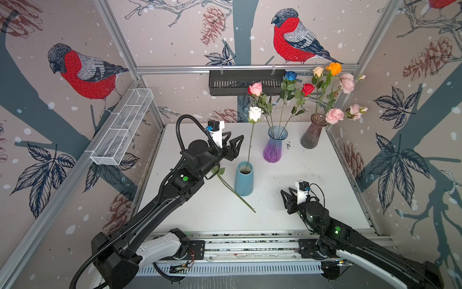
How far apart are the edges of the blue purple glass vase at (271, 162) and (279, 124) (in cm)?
24.1
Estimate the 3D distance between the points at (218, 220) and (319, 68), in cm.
91.1
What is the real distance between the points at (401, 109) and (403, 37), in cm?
29.4
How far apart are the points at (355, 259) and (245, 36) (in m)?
1.028
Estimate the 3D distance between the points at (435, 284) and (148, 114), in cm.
142.2
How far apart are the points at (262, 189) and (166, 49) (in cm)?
89.5
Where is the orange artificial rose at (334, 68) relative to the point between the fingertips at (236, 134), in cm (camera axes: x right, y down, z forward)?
49.5, -33.7, 21.9
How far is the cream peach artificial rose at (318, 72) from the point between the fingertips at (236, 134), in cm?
58.1
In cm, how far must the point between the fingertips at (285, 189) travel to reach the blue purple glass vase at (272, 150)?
33.4
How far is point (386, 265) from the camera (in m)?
0.510
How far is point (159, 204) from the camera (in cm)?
45.5
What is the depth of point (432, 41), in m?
0.593
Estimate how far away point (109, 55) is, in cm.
79.7
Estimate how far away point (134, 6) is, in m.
0.770
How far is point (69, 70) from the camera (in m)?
0.613
